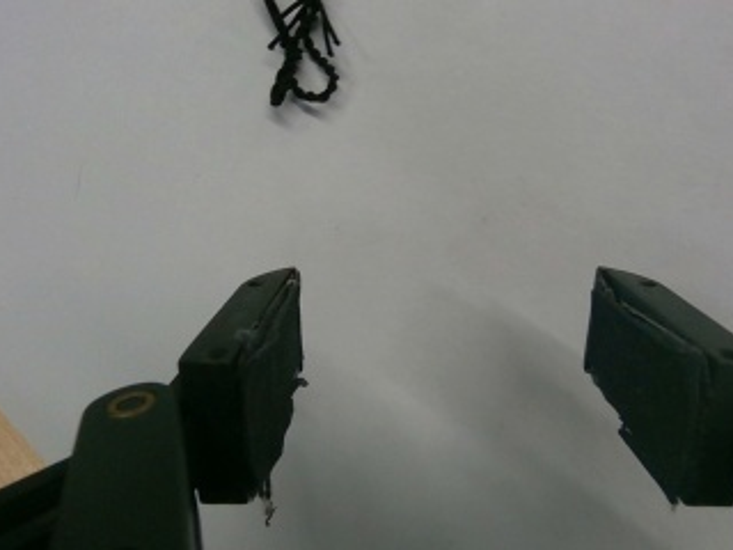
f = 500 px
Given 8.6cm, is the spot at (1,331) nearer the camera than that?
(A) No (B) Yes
A
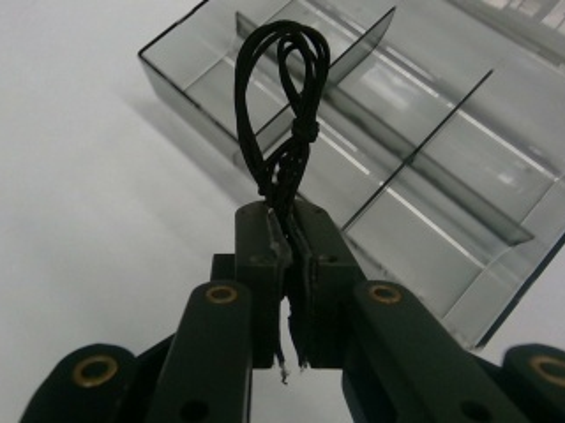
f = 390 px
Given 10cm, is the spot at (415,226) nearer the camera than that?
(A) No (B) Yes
A
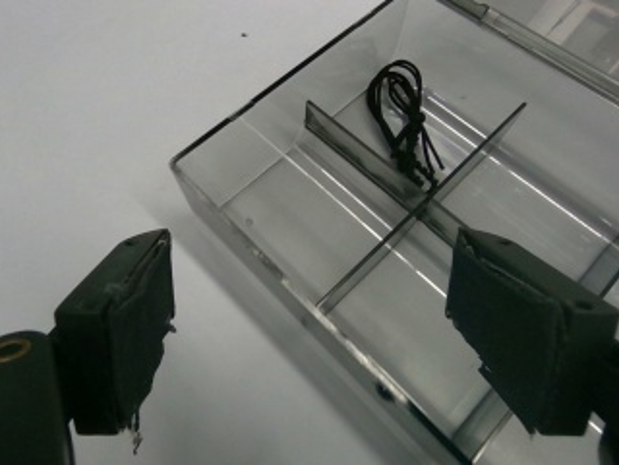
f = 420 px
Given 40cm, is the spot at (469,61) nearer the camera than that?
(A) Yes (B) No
A
